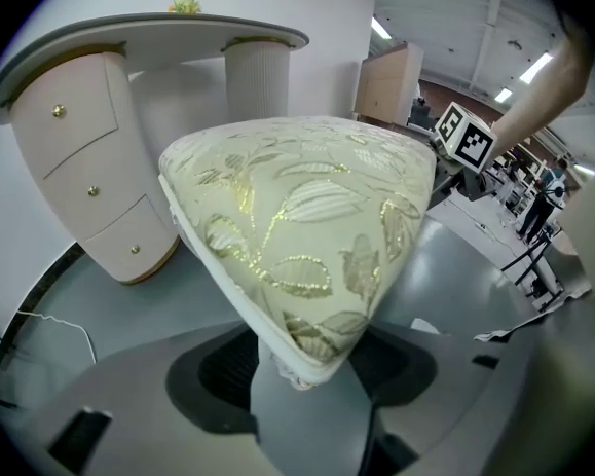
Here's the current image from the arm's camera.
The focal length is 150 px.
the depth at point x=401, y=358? 1.7 inches
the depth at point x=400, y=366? 1.7 inches
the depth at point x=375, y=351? 2.3 inches
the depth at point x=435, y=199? 8.0 inches
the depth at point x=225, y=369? 2.1 inches
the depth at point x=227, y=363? 2.1 inches
